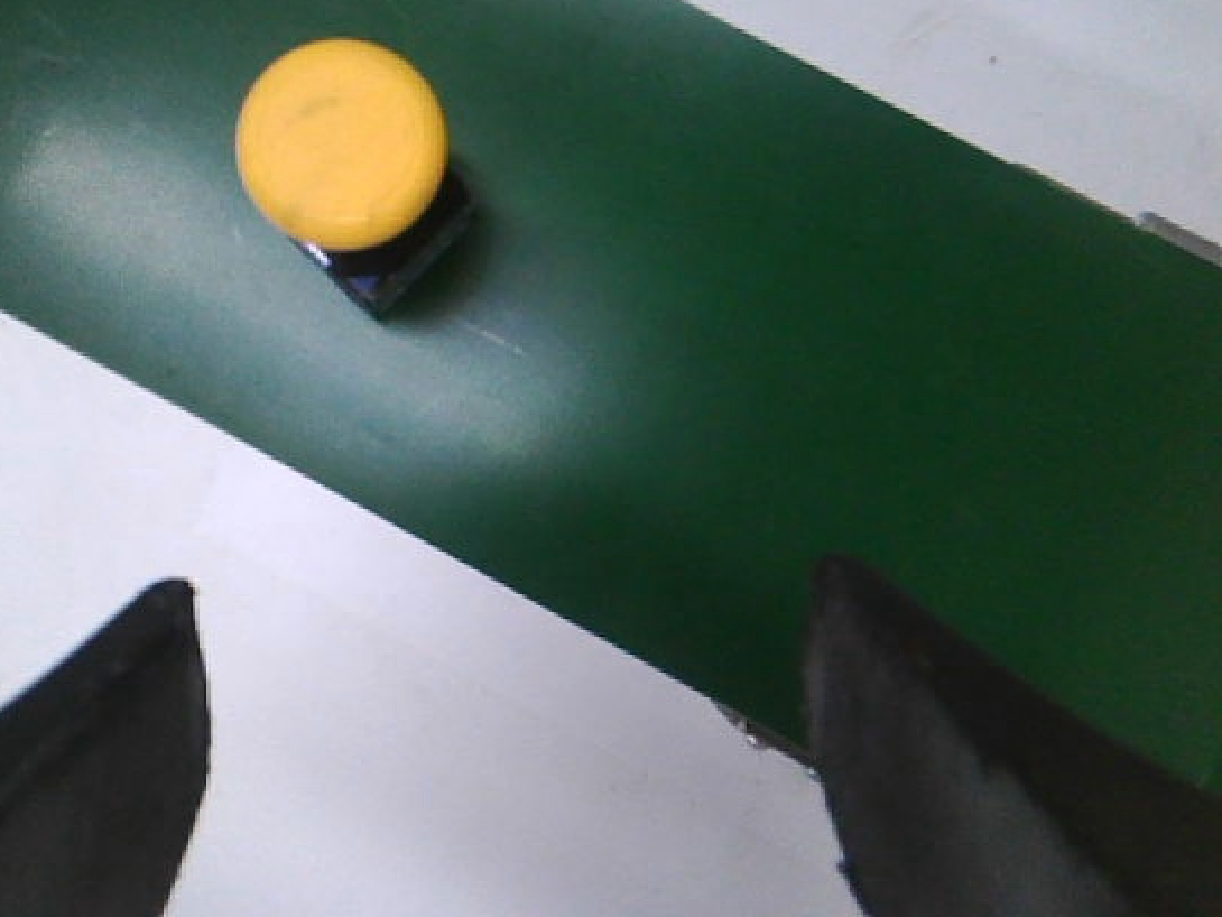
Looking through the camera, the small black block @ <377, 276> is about 230 mm away.
